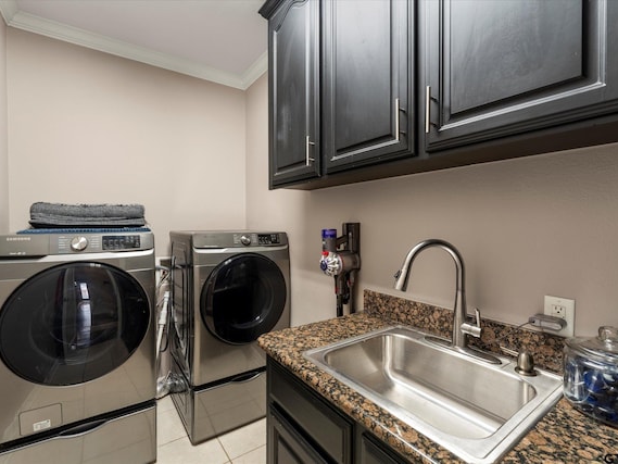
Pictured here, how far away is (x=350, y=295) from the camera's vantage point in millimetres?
1630

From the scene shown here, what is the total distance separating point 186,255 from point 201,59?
1.61m

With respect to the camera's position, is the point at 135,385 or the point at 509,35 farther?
the point at 135,385

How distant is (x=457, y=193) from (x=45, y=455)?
7.20ft

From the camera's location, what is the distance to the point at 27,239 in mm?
1343

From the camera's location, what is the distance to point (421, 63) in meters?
0.91

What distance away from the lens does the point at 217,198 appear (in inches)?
104

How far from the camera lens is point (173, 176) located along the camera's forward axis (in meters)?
2.44

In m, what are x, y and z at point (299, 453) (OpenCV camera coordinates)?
(-0.03, 0.75, 1.01)

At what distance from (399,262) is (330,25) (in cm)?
107

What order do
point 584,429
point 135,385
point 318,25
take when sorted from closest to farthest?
point 584,429, point 318,25, point 135,385

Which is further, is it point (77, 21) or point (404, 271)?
point (77, 21)

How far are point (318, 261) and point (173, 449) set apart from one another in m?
1.43

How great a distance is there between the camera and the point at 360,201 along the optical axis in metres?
1.60

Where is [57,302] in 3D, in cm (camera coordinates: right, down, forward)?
(-118, 33, 141)

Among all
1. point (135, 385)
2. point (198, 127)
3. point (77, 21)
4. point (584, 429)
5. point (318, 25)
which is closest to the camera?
point (584, 429)

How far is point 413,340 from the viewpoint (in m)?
1.21

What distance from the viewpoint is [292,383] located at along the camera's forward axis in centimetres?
105

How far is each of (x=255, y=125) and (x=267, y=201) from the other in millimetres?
709

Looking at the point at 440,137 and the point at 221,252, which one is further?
the point at 221,252

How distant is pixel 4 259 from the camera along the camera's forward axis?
1.31 m

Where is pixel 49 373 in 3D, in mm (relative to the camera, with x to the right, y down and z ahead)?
(-1202, 654, 1391)

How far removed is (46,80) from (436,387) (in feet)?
9.32
